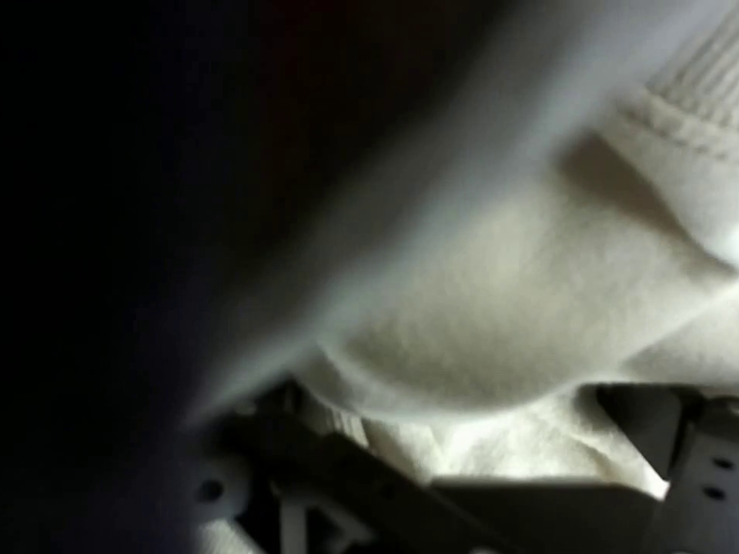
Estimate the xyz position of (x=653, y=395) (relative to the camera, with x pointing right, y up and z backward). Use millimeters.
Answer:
(66, -28, -136)

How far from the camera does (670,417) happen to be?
5.15 inches

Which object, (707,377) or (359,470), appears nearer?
(359,470)

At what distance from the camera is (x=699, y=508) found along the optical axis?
3.19 inches

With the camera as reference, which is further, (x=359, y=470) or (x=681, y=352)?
(x=681, y=352)

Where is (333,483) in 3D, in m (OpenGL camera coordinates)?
(-0.005, -0.031, -0.085)

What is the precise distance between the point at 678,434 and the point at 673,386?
1.0 cm

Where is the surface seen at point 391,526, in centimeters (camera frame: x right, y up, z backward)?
(0.3, -3.3, -7.5)

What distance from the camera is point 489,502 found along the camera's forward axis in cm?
9.0

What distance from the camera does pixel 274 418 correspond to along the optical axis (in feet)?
0.36

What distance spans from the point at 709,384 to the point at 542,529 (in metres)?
0.06

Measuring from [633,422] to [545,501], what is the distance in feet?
0.22

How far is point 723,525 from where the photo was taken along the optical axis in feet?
0.25

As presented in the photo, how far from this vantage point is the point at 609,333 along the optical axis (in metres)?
0.11

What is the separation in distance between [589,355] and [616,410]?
4.5 cm

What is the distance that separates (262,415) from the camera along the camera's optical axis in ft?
0.36

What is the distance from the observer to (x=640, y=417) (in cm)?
14.2

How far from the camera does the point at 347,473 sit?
3.41 inches

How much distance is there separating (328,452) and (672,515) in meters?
0.05
